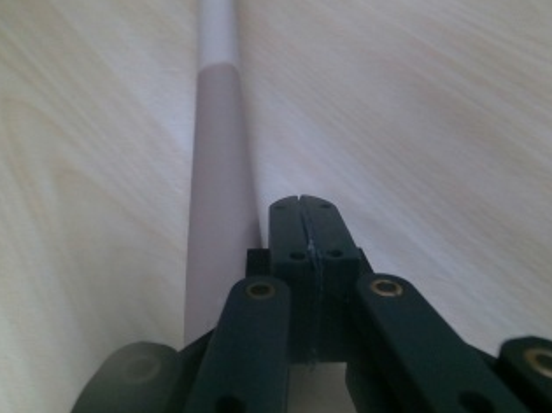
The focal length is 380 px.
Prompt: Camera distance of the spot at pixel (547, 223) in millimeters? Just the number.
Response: 112

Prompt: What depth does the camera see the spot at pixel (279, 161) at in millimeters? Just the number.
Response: 126

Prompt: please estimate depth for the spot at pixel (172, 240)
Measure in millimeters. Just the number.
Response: 118

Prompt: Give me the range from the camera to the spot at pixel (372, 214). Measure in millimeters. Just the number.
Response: 117

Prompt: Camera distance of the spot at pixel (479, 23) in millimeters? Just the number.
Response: 141

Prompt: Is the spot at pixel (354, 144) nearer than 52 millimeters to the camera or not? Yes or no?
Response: no

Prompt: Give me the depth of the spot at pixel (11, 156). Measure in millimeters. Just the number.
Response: 134

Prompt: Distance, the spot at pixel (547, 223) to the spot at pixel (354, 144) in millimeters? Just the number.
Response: 60

